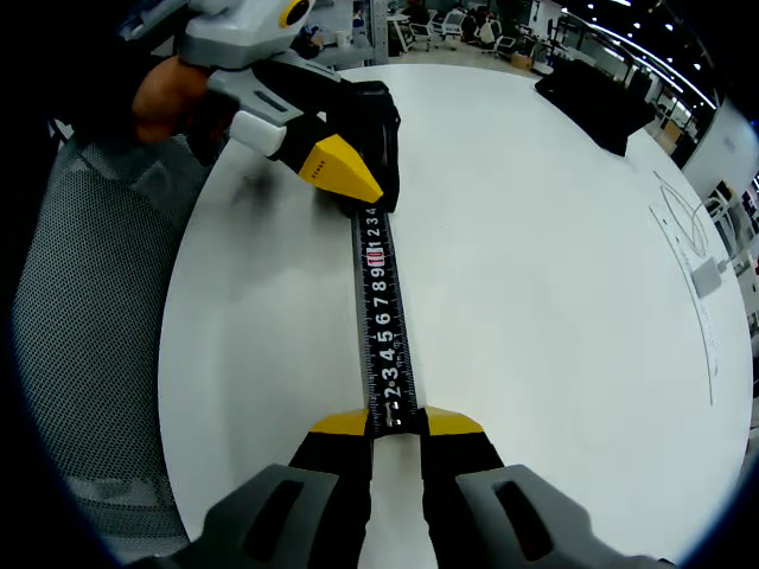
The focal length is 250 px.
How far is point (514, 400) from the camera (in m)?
0.123
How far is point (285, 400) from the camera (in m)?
0.128
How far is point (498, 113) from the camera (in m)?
0.257
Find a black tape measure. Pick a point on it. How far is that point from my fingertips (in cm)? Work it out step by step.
Where the fingertips would meet: pixel (397, 406), depth: about 12.5 cm
Black tape measure: pixel (386, 362), depth: about 12.2 cm
Forward = object depth - fingertip depth = 12.2 - 12.5 = -0.3 cm
Right of the fingertips: about -0.6 cm
Down from the fingertips: about -2.7 cm
Total distance = sqrt(forward^2 + right^2 + down^2) = sqrt((-0.3)^2 + (-0.6)^2 + (-2.7)^2) = 2.8 cm
